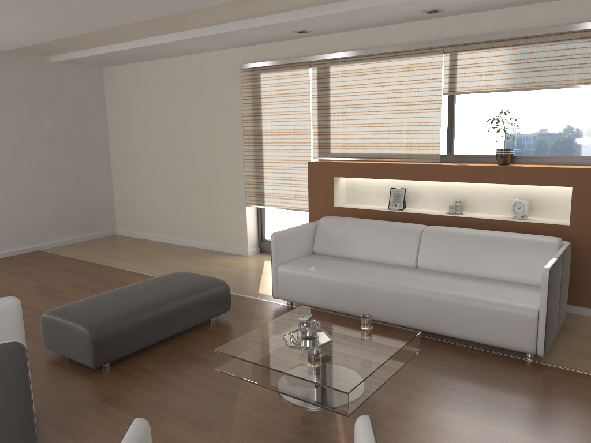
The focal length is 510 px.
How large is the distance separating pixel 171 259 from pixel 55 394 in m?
3.27

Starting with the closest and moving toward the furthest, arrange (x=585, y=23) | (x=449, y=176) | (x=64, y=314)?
(x=64, y=314) < (x=585, y=23) < (x=449, y=176)

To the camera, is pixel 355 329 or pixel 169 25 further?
pixel 169 25

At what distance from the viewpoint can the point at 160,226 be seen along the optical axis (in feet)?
24.1

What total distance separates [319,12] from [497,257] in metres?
2.52

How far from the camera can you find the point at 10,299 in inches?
112

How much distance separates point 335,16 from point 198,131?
2754 millimetres

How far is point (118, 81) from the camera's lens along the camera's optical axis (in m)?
7.39

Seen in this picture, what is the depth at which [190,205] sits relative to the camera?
272 inches

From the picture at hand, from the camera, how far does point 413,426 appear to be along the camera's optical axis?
2.69 meters

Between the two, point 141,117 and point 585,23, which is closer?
point 585,23

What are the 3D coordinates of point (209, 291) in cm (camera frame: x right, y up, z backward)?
(-68, -55, -407)

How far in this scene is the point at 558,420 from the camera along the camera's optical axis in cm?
271

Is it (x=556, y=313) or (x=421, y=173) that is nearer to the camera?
(x=556, y=313)

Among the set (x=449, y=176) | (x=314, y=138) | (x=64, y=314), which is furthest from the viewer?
(x=314, y=138)

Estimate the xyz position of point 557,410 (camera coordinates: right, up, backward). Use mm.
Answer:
(1432, -1037, -2800)

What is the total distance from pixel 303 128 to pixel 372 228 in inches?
63.1

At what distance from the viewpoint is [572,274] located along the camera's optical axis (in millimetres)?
4211

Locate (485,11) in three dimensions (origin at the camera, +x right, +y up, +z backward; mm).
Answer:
(1626, 1799, -4377)

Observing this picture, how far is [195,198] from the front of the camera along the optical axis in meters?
6.83

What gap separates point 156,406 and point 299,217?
3.54 m

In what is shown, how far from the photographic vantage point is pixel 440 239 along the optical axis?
13.9 feet

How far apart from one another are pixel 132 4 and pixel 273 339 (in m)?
2.72
